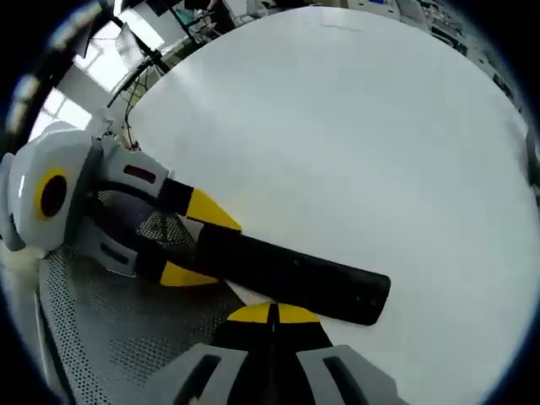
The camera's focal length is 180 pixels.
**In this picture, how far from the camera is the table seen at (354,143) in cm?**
15.9 cm.

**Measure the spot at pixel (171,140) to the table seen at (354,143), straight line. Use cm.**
28.6 cm.

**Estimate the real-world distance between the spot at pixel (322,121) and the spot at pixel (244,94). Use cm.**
15.0 cm.

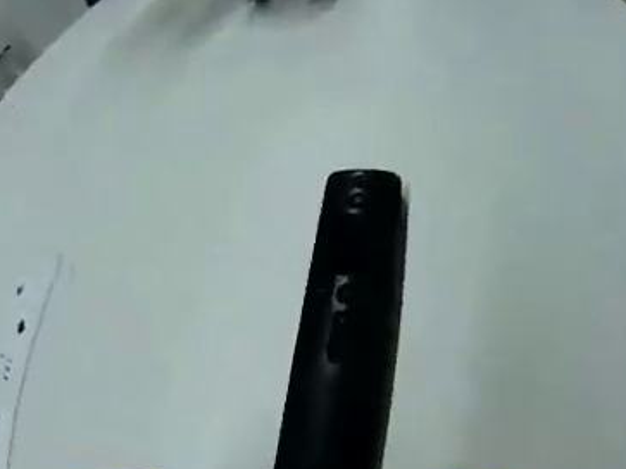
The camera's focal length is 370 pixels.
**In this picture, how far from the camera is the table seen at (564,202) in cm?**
17.6 cm.

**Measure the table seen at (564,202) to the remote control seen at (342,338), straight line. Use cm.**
15.2 cm.

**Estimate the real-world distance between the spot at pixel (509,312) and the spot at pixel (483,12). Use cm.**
31.4 cm.

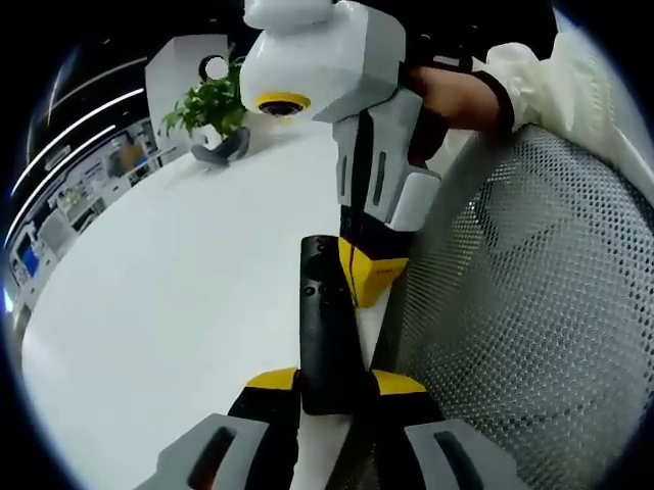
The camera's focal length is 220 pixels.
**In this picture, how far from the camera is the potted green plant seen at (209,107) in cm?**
41.9 cm.

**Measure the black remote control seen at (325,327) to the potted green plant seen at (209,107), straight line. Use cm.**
66.5 cm.

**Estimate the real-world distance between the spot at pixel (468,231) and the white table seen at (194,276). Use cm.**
26.6 cm.

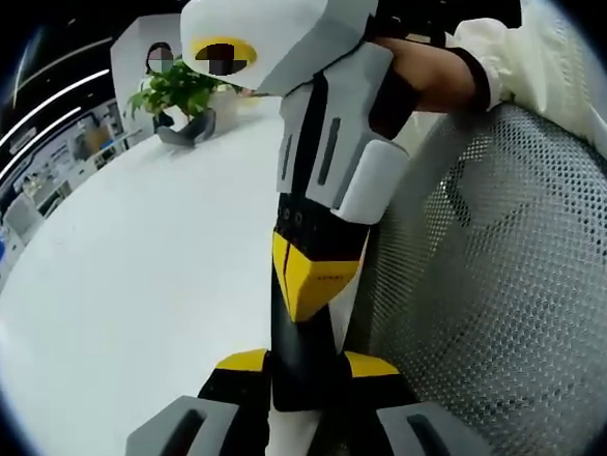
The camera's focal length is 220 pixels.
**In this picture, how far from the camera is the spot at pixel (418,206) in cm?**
16.7 cm.

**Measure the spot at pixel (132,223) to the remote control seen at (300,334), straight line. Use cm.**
30.9 cm.

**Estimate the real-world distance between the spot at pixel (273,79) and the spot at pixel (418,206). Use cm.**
14.6 cm.

